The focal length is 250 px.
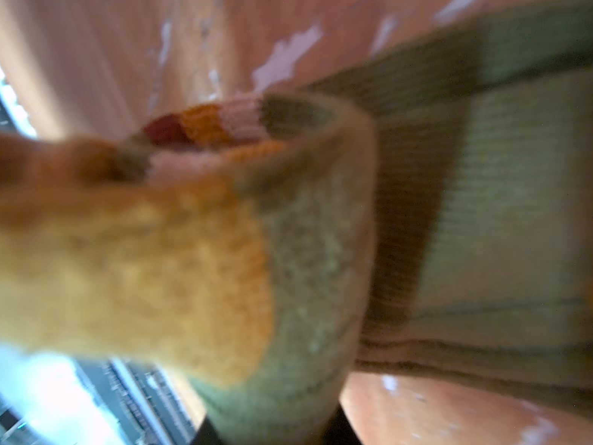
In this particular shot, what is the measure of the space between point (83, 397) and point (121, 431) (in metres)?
0.052

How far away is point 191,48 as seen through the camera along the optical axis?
2.81 inches

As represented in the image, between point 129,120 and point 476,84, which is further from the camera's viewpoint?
point 129,120

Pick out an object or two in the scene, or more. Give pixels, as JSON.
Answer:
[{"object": "olive green sock", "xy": [312, 269]}]

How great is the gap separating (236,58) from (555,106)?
0.074 meters

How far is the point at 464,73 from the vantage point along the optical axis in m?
0.058

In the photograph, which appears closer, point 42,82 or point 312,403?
point 312,403

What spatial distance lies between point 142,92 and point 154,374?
17.8 cm

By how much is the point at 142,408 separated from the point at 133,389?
0.021 m

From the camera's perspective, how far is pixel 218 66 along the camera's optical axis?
0.235ft

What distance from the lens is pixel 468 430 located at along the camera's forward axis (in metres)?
0.103

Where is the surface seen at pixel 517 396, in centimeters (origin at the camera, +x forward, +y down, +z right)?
(8.6, 4.9, 6.7)

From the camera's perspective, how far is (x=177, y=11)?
6.8cm

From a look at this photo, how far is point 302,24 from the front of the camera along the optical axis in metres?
0.062

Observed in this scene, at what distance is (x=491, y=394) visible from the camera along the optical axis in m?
0.092

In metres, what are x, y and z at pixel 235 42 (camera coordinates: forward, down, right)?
(0.068, -0.047, -0.017)

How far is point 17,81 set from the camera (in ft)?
0.325

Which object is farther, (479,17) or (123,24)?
(123,24)
